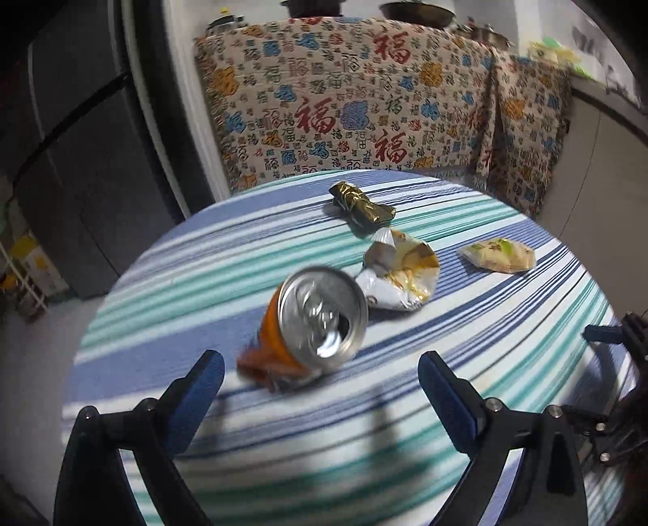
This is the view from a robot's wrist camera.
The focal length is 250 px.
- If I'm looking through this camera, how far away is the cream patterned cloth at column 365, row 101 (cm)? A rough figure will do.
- Approx. 58cm
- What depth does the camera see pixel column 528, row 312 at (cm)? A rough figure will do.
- Approx. 16cm
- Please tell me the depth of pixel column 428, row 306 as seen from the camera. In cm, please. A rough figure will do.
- Approx. 18cm
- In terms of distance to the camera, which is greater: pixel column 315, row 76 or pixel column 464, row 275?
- Pixel column 315, row 76
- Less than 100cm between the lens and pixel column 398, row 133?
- Yes
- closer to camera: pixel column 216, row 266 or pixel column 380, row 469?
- Pixel column 380, row 469
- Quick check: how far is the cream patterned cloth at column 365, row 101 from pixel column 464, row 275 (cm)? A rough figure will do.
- Approx. 63cm
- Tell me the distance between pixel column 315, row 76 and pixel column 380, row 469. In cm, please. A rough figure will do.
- Approx. 76cm
